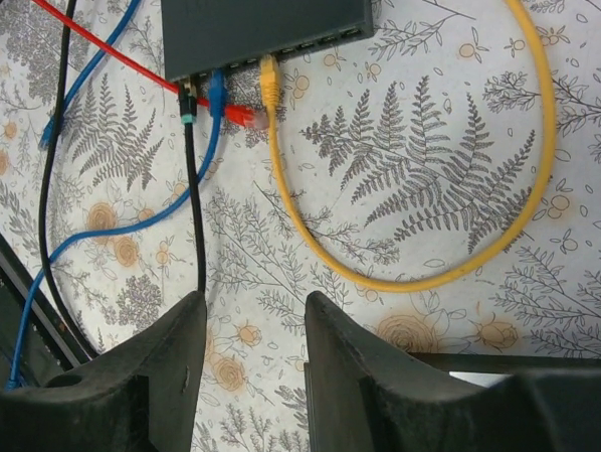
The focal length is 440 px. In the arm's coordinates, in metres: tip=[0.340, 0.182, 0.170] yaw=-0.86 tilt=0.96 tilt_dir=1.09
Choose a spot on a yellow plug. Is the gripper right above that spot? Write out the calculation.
Yellow plug: pixel (269, 70)
Spot straight below the gripper: (373, 270)
Offset right in the image: about -0.068 m
Offset up in the image: about 0.142 m
Image right, in the arm's axes = (cos(yaw), sin(yaw)) = (cos(-0.86), sin(-0.86)) = (0.652, -0.758)
Image up, in the arm's axes = (-sin(yaw), cos(yaw)) = (0.758, 0.652)
Move = offset right * image right + offset up * image up = -0.068 * (0.652, -0.758) + 0.142 * (0.758, 0.652) = (0.063, 0.144) m
Goal = tip + move = (0.340, 0.182) + (0.063, 0.144) = (0.403, 0.326) m
Distance to move = sqrt(0.063^2 + 0.144^2) = 0.157 m
Lined up (within 0.02 m)? 0.157 >= 0.02, so no
